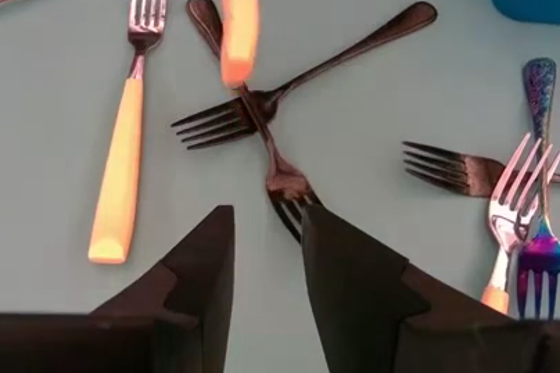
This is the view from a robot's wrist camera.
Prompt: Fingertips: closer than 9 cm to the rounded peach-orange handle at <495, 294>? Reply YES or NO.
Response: NO

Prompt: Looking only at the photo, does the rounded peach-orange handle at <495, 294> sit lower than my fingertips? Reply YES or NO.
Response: YES.

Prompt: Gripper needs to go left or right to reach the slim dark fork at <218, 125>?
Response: Pretty sure it's left.

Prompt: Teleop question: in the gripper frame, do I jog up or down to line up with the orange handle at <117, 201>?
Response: For pointing at the orange handle at <117, 201>, the required vertical shift in the gripper's frame is down.

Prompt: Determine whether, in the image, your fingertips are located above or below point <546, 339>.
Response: The fingertips appear above point <546, 339> in the image.

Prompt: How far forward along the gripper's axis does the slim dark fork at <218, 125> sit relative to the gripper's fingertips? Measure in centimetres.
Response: The slim dark fork at <218, 125> is 15.7 cm ahead.

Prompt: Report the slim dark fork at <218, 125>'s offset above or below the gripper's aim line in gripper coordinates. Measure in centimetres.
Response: In the gripper's frame, the vertical correction needed to align with the slim dark fork at <218, 125> is 2.5 cm down.

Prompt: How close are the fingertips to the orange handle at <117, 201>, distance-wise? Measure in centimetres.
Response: 13.8 cm.

